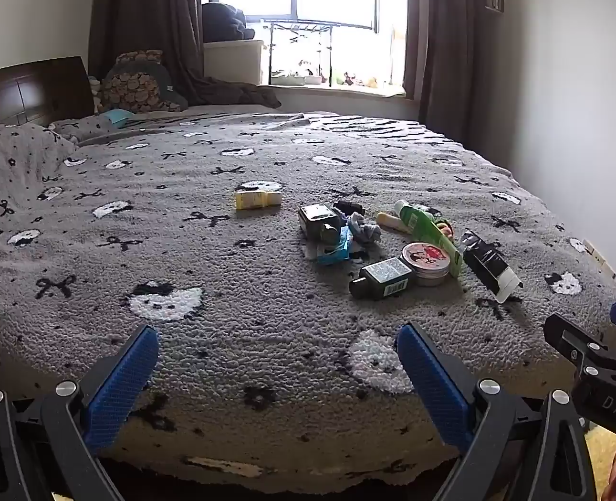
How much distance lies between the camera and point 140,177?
620 millimetres

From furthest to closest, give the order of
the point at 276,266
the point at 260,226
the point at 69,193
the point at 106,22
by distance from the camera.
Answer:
the point at 106,22
the point at 69,193
the point at 260,226
the point at 276,266

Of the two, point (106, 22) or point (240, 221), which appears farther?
point (106, 22)

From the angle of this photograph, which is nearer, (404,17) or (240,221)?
(240,221)

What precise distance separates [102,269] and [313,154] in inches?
23.49

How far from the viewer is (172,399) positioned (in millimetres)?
226

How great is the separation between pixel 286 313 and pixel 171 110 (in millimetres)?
1611

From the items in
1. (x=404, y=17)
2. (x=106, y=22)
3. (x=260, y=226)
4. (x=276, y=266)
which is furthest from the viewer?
(x=404, y=17)

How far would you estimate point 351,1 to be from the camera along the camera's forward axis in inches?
72.03

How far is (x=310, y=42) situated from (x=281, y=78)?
61.1cm

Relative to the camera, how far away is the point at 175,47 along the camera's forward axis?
130.1cm

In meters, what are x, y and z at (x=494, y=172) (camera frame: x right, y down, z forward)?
(0.609, -0.245, 0.791)

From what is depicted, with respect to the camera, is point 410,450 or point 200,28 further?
point 200,28

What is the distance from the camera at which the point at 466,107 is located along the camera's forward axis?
1.557m

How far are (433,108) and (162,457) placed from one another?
6.607 ft

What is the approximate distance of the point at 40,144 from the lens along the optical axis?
1.962ft

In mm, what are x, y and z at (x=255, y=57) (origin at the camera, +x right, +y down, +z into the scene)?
(-302, -1202, 1530)

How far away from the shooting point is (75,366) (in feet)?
0.723

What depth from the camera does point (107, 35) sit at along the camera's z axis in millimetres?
1148

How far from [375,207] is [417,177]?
0.784ft

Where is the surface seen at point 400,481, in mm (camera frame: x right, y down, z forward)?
(128, 297, 280)

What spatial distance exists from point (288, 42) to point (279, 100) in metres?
0.816

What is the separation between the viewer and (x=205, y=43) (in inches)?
55.28
